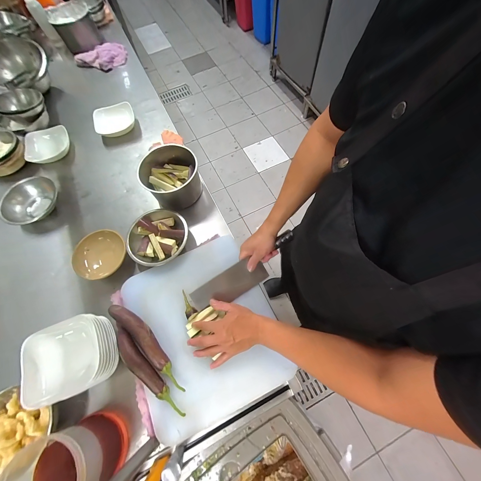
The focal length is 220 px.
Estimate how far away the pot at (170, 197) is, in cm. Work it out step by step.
Opposite edges: (169, 144), (169, 209)
Physical size ≈ 20.7 cm
Size in the image = 209 - 144 = 65 px
Distance from the camera = focal length × physical size / size in the image = 220 × 20.7 / 65 = 70.1 cm
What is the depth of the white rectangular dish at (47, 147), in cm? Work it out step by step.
Opposite edges: (24, 144), (70, 144)
Physical size ≈ 17.3 cm
Size in the image = 70 - 24 = 46 px
Distance from the camera = focal length × physical size / size in the image = 220 × 17.3 / 46 = 82.7 cm
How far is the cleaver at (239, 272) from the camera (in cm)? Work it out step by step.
Opposite edges: (191, 303), (292, 238)
Physical size ≈ 31.8 cm
Size in the image = √((292 - 191)² + (303 - 238)²) = 120 px
Distance from the camera = focal length × physical size / size in the image = 220 × 31.8 / 120 = 58.3 cm
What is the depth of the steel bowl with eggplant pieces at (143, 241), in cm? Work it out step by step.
Opposite edges: (126, 238), (188, 237)
Physical size ≈ 18.4 cm
Size in the image = √((188 - 126)² + (238 - 237)²) = 62 px
Distance from the camera = focal length × physical size / size in the image = 220 × 18.4 / 62 = 65.3 cm
